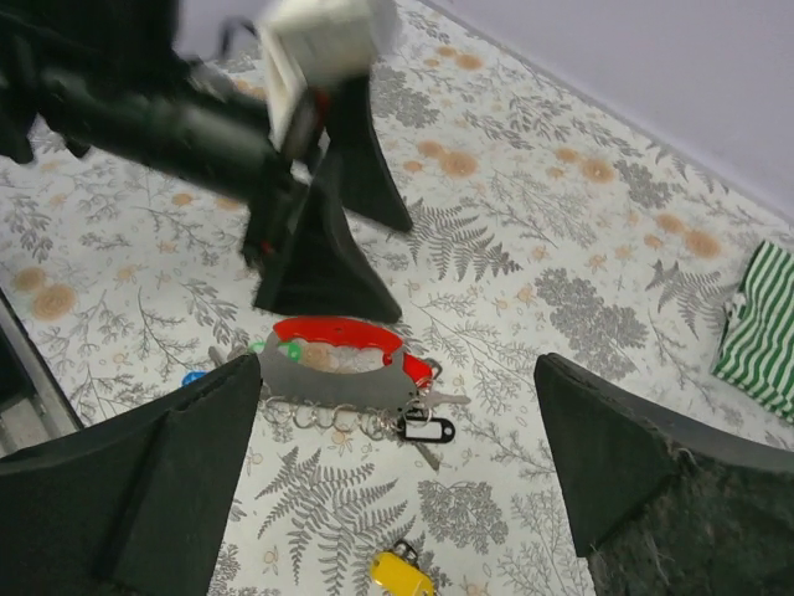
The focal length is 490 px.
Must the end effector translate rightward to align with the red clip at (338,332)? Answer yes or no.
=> no
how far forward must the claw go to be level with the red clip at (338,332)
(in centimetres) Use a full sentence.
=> Counting only the direction the gripper points, the red clip at (338,332) is ahead of the jaw tips by 18.5 cm.
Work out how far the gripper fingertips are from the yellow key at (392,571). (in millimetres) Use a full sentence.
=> The yellow key at (392,571) lies roughly 262 mm from the fingertips.
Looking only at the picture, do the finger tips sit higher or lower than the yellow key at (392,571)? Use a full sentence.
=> The finger tips are higher in the picture.
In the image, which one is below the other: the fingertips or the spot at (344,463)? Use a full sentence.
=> In the image, the spot at (344,463) is below the fingertips.
